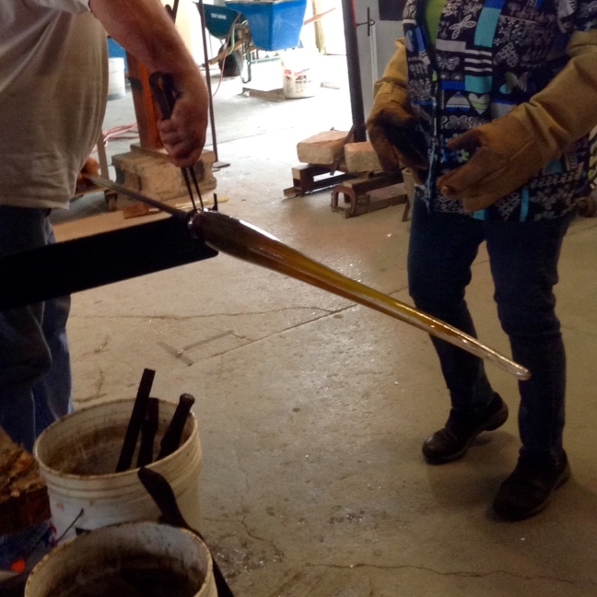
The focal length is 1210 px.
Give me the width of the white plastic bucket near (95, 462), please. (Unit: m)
0.29 metres

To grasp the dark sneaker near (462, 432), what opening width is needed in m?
0.09 metres

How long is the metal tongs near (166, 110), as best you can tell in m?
0.24 metres

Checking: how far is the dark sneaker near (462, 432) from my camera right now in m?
2.83 metres

